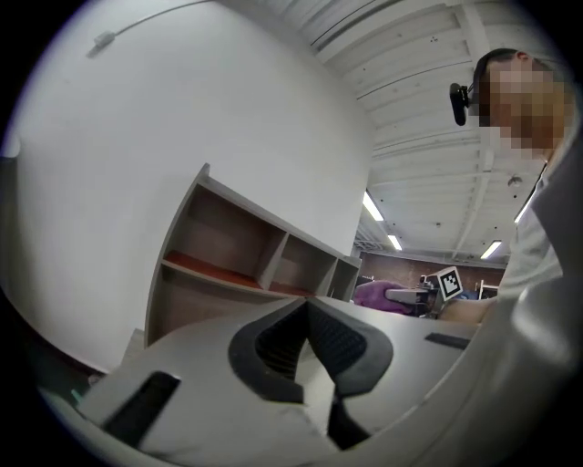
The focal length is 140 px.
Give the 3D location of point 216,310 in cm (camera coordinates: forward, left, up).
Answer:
(43.2, 30.3, -30.0)

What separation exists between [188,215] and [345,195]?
2.895ft

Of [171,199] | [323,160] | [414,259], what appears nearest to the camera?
[171,199]

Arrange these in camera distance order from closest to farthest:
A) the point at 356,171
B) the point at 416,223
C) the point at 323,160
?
the point at 323,160, the point at 356,171, the point at 416,223

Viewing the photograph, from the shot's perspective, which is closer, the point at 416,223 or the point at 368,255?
the point at 416,223

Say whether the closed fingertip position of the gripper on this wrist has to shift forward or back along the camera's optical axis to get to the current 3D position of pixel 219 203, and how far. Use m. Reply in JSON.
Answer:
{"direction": "forward", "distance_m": 0.321}

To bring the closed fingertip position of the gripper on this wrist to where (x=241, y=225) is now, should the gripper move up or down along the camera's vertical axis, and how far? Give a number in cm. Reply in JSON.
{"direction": "up", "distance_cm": 7.4}

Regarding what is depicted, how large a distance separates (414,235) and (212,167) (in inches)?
189.82

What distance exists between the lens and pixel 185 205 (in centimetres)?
28.0

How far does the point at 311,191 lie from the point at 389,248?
5.969 meters

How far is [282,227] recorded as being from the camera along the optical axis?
45.2cm

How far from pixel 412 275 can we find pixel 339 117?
6.024 m

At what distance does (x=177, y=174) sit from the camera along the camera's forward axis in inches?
13.39

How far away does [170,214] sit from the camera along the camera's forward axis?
0.340 metres

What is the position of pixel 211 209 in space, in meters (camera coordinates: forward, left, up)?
(0.419, 0.288, 0.074)

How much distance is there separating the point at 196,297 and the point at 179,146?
0.521 metres

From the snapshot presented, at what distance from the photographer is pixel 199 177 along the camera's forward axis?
0.288 metres

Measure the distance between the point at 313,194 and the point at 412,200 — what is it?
265.0 cm

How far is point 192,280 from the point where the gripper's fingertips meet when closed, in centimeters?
46.8

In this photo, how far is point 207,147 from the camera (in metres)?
0.388

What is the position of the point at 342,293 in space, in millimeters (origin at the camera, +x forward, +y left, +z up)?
(780, -284, -383)

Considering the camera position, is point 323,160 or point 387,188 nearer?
point 323,160

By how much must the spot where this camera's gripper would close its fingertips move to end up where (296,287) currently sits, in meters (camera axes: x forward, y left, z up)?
(0.538, 0.009, -0.227)

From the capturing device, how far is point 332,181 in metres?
0.800

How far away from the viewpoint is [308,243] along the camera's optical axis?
1.703 ft

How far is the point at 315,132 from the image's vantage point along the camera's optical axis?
0.697 m
